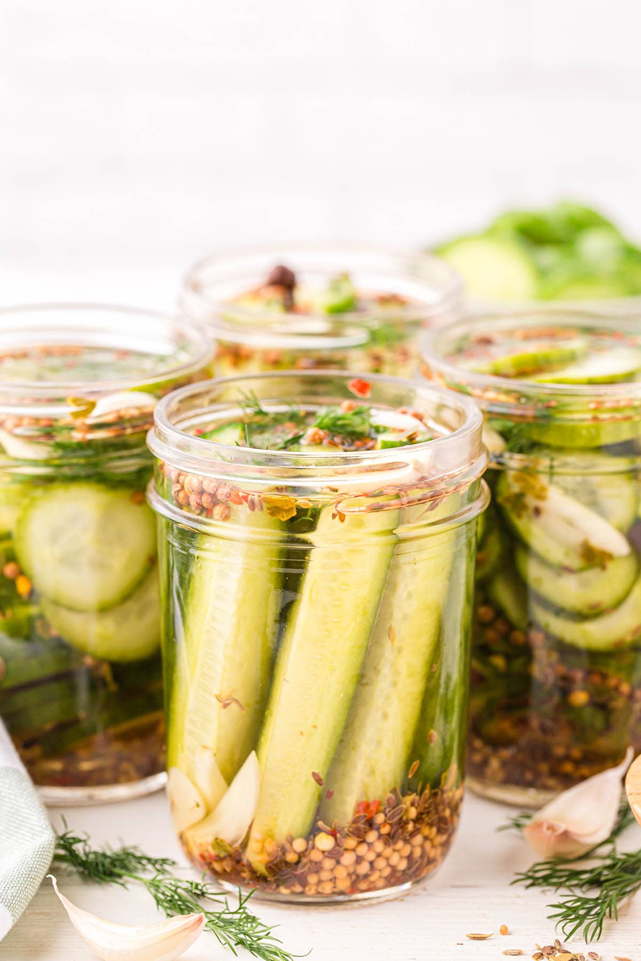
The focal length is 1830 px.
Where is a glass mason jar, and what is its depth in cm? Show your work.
Location: (314, 637)
Opposite edges: (311, 372), (318, 898)
Size in pixels = √((318 − 311)² + (898 − 372)²) = 526 px
Real size ≈ 13.4 cm
Distance from the camera = focal length × real size / size in pixels = 1830 × 13.4 / 526 = 46.6 cm
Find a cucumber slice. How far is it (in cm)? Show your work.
Location: (317, 671)
Opposite edges: (263, 869), (363, 515)
Size in pixels = √((363 − 263)² + (869 − 515)²) = 368 px
Real size ≈ 9.2 cm
Distance from the camera = focal length × real size / size in pixels = 1830 × 9.2 / 368 = 45.8 cm
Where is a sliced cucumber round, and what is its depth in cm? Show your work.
Location: (86, 544)
Opposite edges: (15, 540), (155, 548)
Size in pixels = √((155 − 15)² + (548 − 540)²) = 140 px
Real size ≈ 3.9 cm
Distance from the camera = focal length × real size / size in pixels = 1830 × 3.9 / 140 = 51.0 cm
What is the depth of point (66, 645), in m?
0.524
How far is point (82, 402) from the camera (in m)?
0.511
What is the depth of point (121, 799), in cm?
54.1
